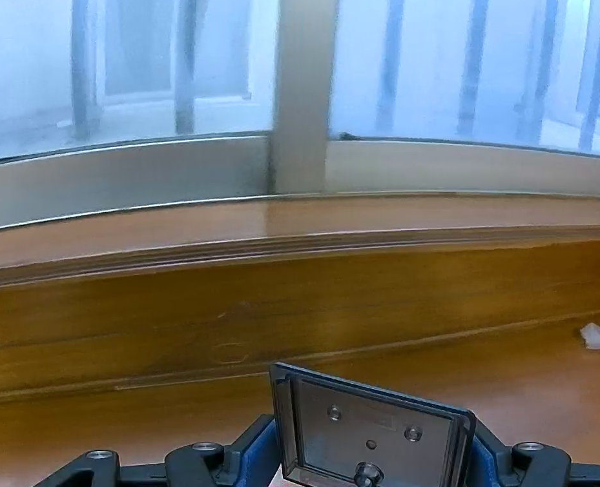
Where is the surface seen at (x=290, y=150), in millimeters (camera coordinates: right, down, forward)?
(-9, -79, 412)

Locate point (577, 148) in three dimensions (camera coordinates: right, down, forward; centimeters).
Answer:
(33.8, -12.9, 53.1)

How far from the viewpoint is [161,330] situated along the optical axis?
322 mm

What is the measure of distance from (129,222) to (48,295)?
0.10 meters

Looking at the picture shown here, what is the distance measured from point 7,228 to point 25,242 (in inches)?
2.20

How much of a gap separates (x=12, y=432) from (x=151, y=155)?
0.835 feet

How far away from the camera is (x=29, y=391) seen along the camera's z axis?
1.011 feet

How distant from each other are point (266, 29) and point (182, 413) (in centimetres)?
33.4

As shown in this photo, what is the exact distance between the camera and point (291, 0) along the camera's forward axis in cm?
37.3

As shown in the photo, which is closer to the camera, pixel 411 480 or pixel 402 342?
pixel 411 480

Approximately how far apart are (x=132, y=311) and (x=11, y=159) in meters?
0.22

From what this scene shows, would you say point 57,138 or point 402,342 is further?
point 57,138

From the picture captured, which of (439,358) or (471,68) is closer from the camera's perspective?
(439,358)

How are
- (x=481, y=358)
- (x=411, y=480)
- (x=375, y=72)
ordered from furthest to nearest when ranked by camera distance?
(x=375, y=72) > (x=481, y=358) > (x=411, y=480)

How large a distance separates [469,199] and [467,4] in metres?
0.21

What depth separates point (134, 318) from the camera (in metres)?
0.32

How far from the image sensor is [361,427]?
5.04 inches

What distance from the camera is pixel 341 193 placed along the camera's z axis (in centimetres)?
43.7

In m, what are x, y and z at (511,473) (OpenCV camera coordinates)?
(0.046, 0.050, 0.091)

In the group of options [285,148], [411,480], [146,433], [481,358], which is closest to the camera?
[411,480]

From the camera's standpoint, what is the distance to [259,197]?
16.68 inches

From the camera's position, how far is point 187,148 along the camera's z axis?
16.61 inches

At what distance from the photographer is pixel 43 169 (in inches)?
15.55
